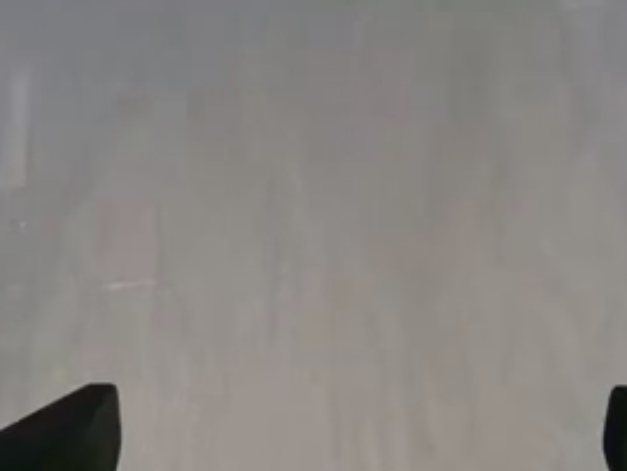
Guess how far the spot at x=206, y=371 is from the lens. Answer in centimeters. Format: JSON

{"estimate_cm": 17.2}

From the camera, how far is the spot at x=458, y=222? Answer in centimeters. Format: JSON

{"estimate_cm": 19.7}

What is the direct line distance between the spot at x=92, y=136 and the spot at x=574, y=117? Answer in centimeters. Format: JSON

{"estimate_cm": 13.5}

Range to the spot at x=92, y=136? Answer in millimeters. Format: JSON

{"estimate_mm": 212}

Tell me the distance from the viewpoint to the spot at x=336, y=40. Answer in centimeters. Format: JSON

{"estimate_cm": 23.5}

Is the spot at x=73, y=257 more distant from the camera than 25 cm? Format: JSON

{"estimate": false}

